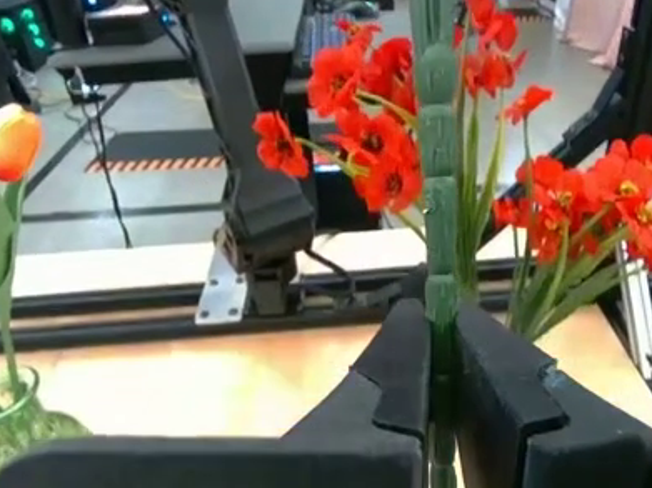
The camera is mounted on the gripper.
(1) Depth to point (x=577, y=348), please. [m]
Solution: ~0.533 meters.
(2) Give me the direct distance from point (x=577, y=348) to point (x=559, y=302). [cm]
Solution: ~25.7 centimeters.
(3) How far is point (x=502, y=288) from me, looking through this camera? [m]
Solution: ~0.601 meters.
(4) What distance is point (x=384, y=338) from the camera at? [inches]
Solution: ~3.3 inches.
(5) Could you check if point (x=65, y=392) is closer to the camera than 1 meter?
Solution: Yes.
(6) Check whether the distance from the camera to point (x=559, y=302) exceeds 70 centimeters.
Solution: No.
